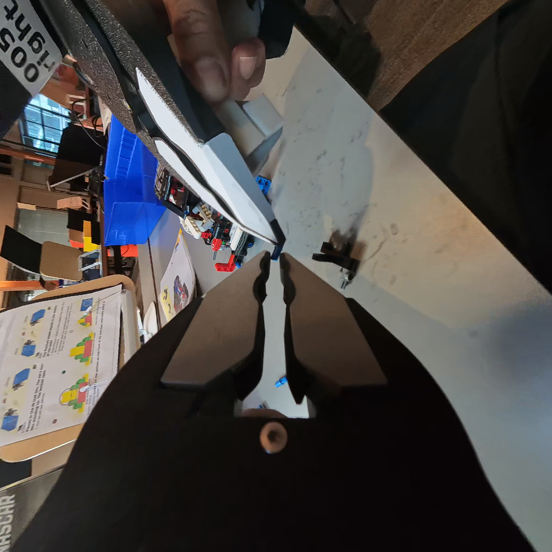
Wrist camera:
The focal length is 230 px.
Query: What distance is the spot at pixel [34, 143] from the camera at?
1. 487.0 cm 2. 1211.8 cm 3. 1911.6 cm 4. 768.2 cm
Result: 1.
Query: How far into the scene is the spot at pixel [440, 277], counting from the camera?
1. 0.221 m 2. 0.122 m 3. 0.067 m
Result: 2.
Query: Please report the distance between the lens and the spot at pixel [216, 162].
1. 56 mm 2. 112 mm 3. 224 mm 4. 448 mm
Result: 2.
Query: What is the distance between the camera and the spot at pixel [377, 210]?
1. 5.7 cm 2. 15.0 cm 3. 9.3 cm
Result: 2.
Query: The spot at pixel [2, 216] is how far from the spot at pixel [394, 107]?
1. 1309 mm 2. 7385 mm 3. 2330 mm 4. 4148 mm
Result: 2.
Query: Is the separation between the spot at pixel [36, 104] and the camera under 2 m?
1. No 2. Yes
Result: 1.
